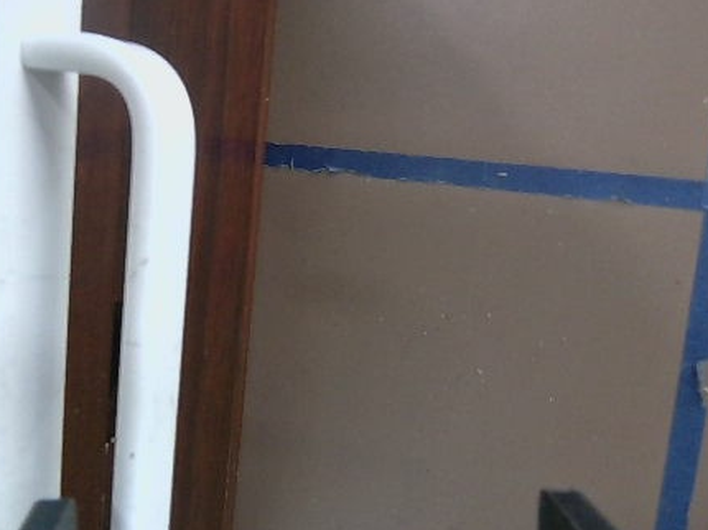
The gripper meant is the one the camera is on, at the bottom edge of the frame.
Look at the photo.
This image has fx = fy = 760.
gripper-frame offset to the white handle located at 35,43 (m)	0.051 left, then 0.096 up, then 0.009 back
